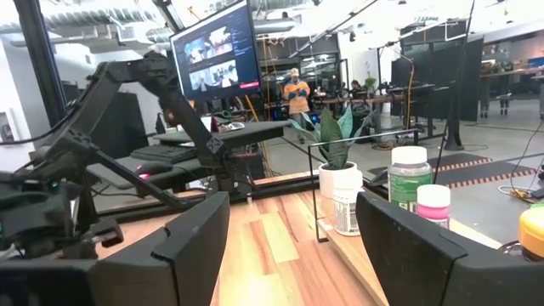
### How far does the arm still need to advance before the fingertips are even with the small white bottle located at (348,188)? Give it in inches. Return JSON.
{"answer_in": 10.5}

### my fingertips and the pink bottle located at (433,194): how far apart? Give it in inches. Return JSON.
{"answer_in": 12.3}

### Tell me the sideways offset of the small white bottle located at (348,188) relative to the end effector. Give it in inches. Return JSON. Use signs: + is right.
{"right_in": 4.1}

